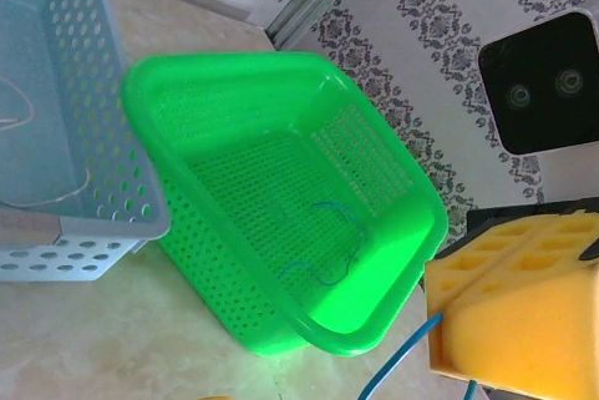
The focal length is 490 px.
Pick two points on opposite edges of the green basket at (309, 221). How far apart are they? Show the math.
Actual span: about 26.1 cm
Edge pixels: (173, 56), (388, 328)
Span in pixels = sqrt((388 - 173)^2 + (328 - 56)^2) = 347 px
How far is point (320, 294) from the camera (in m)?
0.500
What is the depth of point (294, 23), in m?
0.789
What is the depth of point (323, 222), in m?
0.576
